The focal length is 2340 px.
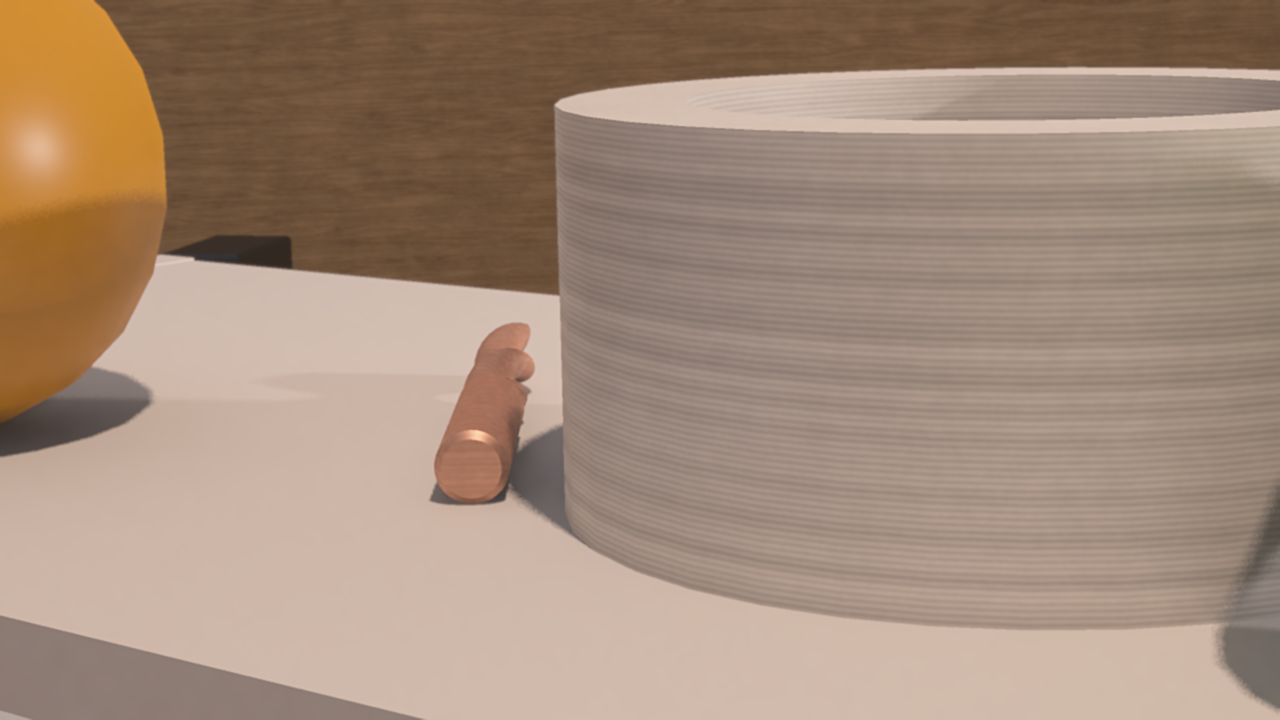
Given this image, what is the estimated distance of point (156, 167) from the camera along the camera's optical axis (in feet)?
1.055

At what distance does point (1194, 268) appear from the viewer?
0.725 feet

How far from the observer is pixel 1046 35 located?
12.763 ft

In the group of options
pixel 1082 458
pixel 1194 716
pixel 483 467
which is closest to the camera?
pixel 1194 716

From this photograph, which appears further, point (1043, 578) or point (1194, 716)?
point (1043, 578)

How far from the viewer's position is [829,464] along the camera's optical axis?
9.05 inches

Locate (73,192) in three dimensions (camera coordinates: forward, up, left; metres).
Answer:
(0.302, 0.022, 0.073)

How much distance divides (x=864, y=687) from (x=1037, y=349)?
3.7 cm

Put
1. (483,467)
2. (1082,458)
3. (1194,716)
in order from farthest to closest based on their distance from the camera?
(483,467) > (1082,458) > (1194,716)

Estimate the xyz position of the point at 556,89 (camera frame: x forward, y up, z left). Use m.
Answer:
(3.816, 0.441, 0.136)

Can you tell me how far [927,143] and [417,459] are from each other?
108mm

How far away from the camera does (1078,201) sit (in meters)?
0.219

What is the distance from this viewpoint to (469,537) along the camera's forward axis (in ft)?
0.873

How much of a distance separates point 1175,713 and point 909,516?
3.6 centimetres

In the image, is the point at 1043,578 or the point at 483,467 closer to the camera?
the point at 1043,578

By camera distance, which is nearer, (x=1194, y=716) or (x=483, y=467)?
(x=1194, y=716)

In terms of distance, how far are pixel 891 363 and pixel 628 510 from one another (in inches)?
1.53

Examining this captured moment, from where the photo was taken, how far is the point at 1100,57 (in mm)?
3907

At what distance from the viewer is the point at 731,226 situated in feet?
0.762

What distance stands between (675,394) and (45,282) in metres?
0.101

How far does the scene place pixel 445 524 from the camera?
27.2cm

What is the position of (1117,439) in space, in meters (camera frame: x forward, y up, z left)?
(0.223, -0.008, -0.045)

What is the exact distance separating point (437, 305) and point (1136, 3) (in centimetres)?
361.5
